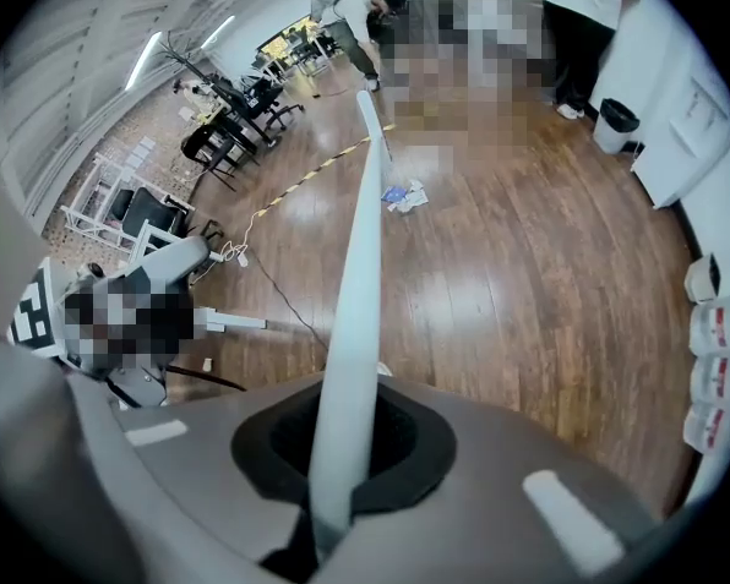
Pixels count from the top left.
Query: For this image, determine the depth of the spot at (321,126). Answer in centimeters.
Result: It's roughly 137.0 cm from the lens.
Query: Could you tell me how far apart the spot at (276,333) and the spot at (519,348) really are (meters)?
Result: Around 1.205 m, point to point.
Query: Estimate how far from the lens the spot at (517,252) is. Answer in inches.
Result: I'd estimate 25.8 in.
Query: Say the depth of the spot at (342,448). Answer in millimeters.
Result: I'd estimate 54 mm.
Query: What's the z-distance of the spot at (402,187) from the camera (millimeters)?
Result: About 913 mm from the camera.
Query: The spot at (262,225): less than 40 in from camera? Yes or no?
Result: no
